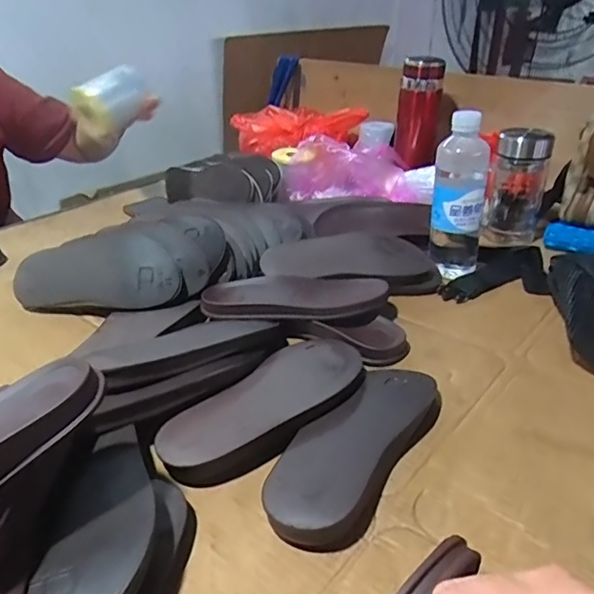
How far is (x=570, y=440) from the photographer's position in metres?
0.444

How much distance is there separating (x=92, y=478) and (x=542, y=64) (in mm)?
1978

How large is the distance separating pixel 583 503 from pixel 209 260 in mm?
434

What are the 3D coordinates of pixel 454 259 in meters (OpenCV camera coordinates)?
(0.214, -0.050, 0.721)

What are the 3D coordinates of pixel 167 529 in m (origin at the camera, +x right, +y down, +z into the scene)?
(-0.085, 0.152, 0.346)

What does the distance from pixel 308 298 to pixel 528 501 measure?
31.2 cm

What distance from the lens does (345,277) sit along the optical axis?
62.8 centimetres

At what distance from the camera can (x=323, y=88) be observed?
1.137 metres

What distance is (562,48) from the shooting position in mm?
1762

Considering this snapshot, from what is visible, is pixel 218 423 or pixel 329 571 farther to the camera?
pixel 218 423

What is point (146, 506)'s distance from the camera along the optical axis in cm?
33.8

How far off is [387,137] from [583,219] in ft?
1.237

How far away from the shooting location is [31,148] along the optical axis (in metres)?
0.952

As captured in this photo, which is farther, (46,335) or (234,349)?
(46,335)

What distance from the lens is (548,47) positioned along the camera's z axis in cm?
176.9

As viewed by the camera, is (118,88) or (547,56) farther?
(547,56)

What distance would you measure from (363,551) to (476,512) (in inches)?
3.54

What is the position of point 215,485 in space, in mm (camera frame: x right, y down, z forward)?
(-61, 142, 401)

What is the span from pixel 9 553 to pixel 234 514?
0.466ft

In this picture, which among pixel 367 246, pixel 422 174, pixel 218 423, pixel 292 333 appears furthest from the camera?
pixel 422 174

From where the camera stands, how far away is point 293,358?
48.8 centimetres

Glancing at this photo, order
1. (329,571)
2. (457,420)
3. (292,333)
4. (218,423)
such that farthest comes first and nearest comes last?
(292,333), (457,420), (218,423), (329,571)

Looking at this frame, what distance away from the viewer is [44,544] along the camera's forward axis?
1.027 feet
